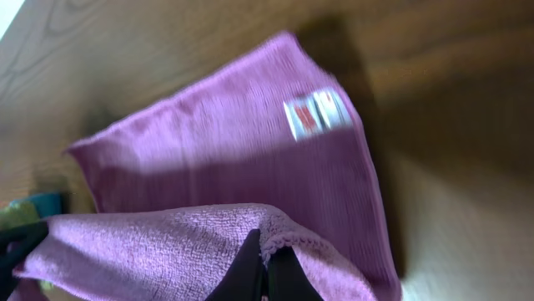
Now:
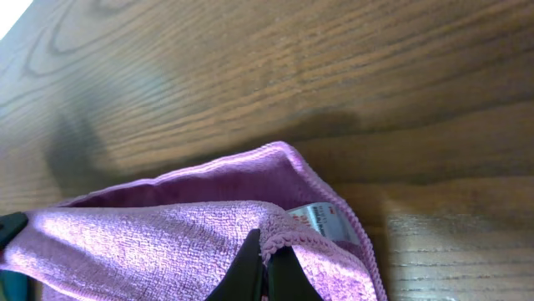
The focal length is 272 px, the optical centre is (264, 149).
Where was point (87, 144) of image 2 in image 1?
[107, 89]
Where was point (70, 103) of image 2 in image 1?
[89, 55]
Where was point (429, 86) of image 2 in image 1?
out of view
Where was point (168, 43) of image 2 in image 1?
out of view
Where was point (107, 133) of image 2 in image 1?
[124, 76]
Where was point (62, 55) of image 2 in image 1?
[79, 11]
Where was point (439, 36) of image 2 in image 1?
out of view
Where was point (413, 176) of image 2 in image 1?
[400, 60]
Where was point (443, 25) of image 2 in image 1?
out of view
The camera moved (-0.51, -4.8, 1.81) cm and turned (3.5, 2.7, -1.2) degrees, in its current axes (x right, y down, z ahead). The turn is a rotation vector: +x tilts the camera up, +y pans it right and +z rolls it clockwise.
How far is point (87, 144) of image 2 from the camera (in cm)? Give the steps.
In image 1: (107, 89)
Lens distortion: small
Corrected for the turn = (107, 89) rotated by (-3.5, -2.7, 1.2) degrees = (93, 101)
Parallax in y = 101 - 144 = -43 px
Pixels from centre = 101 - 149 = -48 px
Depth = (focal length × move down - pixels from centre × move ahead) / parallax = (272 × (-4.8) - (-48) × 1.81) / (-43) = (-1305.6 - (-86.88)) / (-43) = -1218.72 / (-43) = 28.3 cm
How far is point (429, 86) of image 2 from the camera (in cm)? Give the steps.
In image 1: out of view, so can't triangulate
Estimated depth ≈ 12.3 cm
